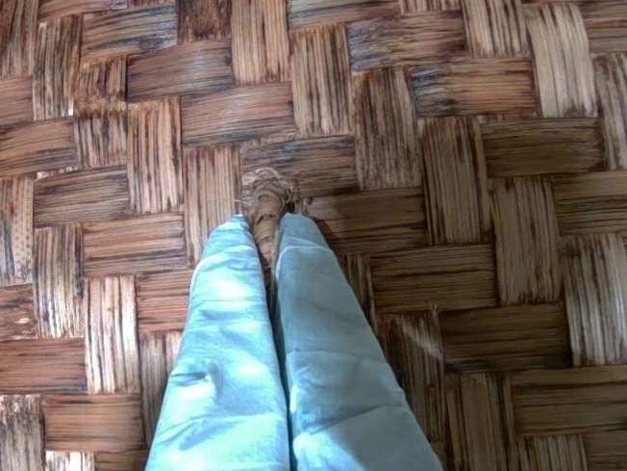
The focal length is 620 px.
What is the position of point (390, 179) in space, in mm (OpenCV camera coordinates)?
(18, -14, 160)

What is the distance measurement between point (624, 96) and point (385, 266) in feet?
0.228

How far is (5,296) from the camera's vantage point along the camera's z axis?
0.160 m

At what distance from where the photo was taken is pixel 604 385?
0.149 metres

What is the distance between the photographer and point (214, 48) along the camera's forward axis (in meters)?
0.168

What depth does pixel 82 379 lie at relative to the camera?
155 millimetres

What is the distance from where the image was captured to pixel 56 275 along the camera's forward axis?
160mm

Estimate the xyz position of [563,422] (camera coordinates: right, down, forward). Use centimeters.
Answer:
(5.5, 4.2, 14.8)

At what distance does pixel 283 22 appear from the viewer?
16.8 cm

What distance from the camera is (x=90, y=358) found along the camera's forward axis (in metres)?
0.156

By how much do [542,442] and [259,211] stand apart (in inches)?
3.30

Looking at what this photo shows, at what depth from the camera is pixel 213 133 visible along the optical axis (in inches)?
6.47

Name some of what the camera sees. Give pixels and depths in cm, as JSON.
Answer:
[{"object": "weave", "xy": [459, 136], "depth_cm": 16.1}]

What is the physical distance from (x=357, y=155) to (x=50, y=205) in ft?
0.278

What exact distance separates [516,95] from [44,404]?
0.471 feet
